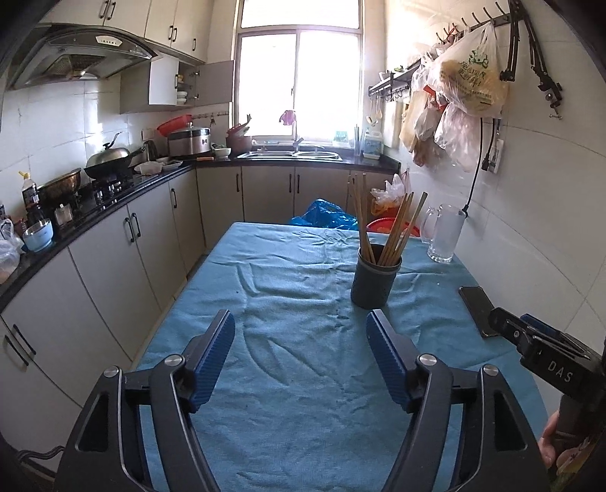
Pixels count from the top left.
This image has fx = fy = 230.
Compute the depth of the blue tablecloth near (295,360) in camera coordinates.
Answer:
32.1 cm.
Determine whether the point at (214,337) is positioned farther from the camera than the point at (378,390).
Answer:
No.
depth from camera for the dark round holder near (373,278)
Answer:
38.3 cm.
